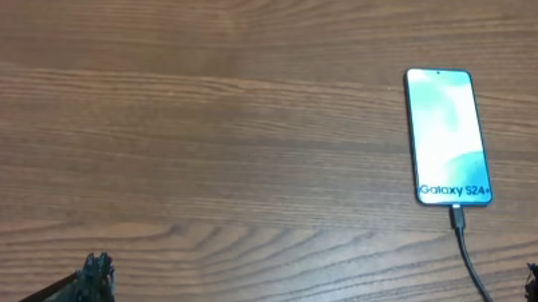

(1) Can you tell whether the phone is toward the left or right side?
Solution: right
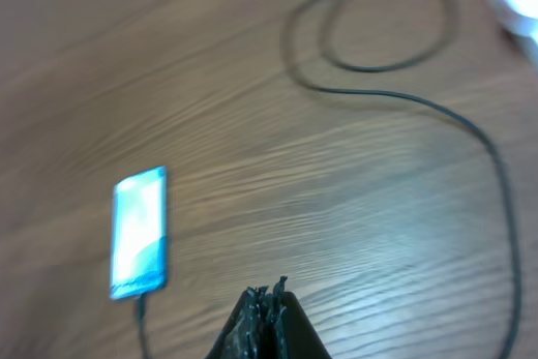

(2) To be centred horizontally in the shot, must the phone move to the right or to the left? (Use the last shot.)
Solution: right
